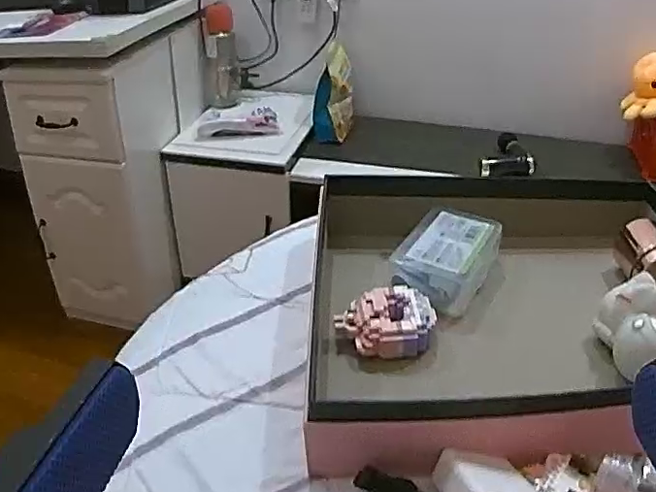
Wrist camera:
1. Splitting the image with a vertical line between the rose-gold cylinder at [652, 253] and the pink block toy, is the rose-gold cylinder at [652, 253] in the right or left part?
right
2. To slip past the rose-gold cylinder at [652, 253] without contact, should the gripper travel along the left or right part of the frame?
left
